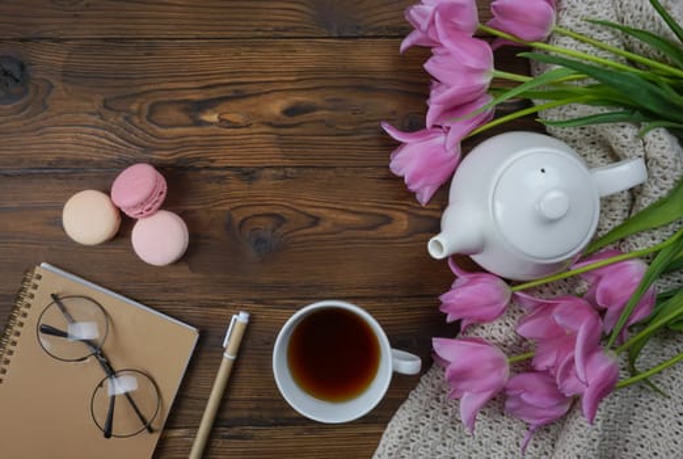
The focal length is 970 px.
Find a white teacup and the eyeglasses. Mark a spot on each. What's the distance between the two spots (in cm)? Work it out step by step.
White teacup: at (336, 359), depth ≈ 79.3 cm
Eyeglasses: at (85, 341), depth ≈ 80.7 cm
Offset in the image plane ≈ 20.8 cm
Depth offset = 80.7 - 79.3 = 1.4 cm
Distance = sqrt(offset in the image plane^2 + depth offset^2) = sqrt(20.8^2 + 1.4^2) = 20.8 cm
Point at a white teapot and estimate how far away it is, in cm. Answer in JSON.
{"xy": [527, 205], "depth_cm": 68.6}
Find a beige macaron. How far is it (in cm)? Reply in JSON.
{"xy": [91, 218], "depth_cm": 79.1}
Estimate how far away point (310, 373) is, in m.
0.787
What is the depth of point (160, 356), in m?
0.809
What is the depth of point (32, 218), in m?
0.810
